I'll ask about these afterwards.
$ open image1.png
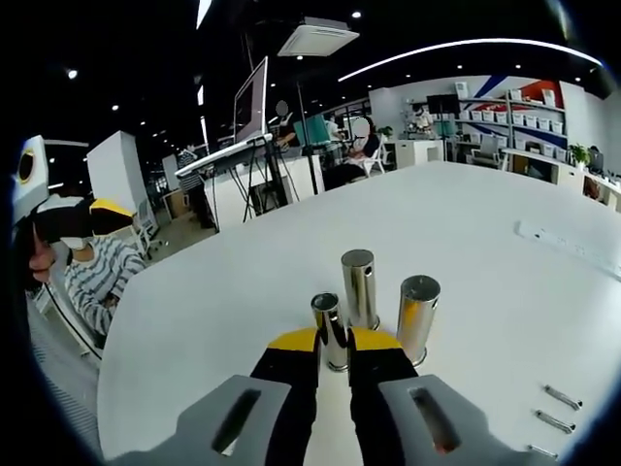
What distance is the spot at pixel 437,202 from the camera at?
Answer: 346 mm
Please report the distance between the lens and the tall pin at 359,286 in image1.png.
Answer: 117 mm
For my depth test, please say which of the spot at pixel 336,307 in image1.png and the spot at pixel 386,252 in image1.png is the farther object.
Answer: the spot at pixel 386,252 in image1.png
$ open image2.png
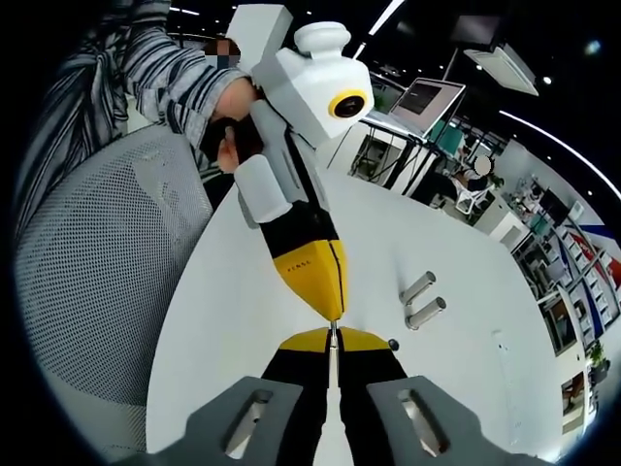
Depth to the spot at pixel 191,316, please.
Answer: 176 mm
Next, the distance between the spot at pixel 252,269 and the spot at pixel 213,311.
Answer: 75 mm
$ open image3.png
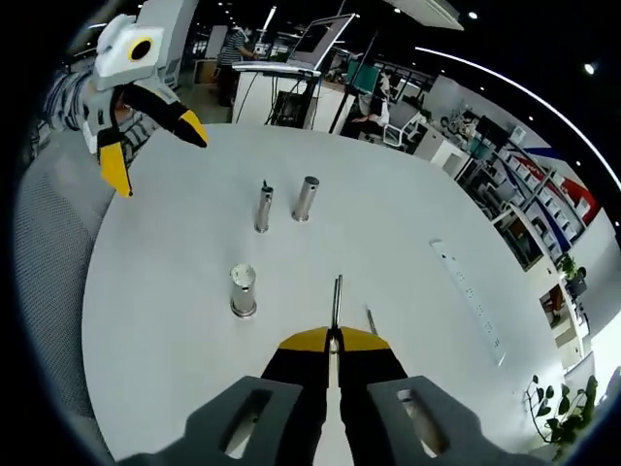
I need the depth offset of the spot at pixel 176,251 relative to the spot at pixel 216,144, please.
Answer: -167 mm
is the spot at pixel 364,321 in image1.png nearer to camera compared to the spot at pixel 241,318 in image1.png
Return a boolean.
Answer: true
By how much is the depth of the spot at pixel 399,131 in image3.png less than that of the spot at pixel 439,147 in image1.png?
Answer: 914 mm
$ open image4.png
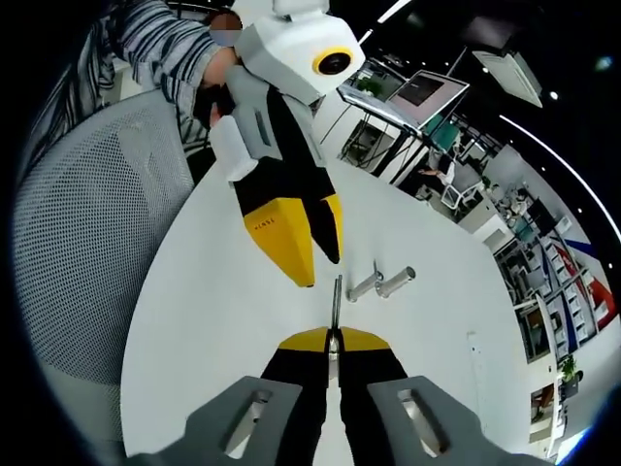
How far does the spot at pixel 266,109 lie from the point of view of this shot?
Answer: 97 mm
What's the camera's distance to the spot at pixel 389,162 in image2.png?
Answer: 1983 mm
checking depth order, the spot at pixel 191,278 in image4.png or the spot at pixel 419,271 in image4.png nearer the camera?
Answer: the spot at pixel 191,278 in image4.png
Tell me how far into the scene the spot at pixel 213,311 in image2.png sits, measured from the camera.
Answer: 191 mm
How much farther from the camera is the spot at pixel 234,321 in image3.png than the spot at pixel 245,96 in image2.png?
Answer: 76 mm
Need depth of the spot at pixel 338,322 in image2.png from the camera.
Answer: 235 mm
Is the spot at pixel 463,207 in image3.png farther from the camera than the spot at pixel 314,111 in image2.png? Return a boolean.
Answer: true
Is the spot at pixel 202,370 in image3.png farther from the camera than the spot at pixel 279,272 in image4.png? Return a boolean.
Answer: false
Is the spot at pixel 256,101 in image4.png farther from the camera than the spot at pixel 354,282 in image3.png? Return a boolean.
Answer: false
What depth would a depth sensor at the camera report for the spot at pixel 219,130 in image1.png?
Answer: 3957 mm
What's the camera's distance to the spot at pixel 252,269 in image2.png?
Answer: 247 mm
